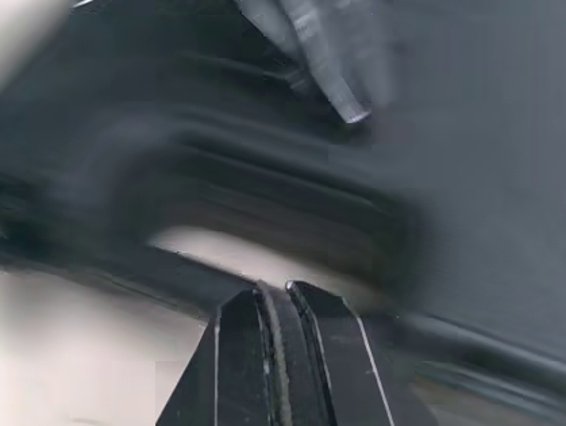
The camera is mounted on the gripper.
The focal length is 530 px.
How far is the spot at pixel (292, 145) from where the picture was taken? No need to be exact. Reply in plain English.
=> About 6 inches from the camera.
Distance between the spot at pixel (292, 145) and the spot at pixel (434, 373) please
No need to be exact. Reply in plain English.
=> It comes to 3 inches.
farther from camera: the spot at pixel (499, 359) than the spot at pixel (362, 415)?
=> yep
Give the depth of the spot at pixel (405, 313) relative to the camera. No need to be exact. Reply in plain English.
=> Roughly 5 inches.
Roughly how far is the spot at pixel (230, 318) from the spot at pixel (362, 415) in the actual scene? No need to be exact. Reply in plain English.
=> About 1 inch, straight-line.
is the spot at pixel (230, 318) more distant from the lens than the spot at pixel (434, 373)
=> nope
